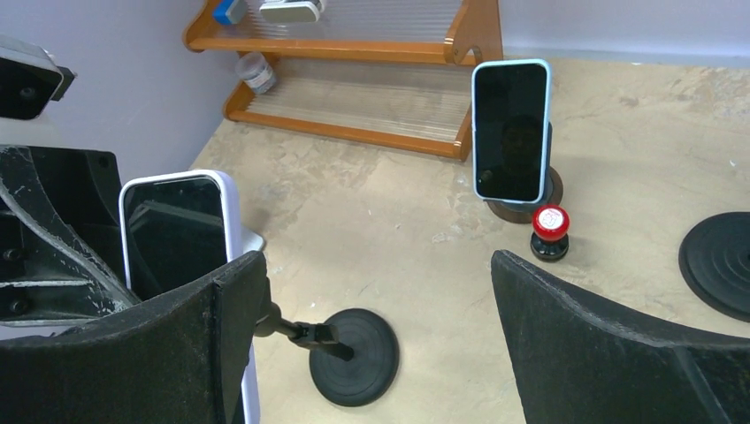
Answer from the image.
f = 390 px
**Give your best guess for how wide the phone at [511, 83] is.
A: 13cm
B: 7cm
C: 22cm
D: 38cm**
B

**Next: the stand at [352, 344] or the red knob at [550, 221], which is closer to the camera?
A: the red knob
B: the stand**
A

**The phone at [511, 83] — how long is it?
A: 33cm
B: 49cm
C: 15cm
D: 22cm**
C

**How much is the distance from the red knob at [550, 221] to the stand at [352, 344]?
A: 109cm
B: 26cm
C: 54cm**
B

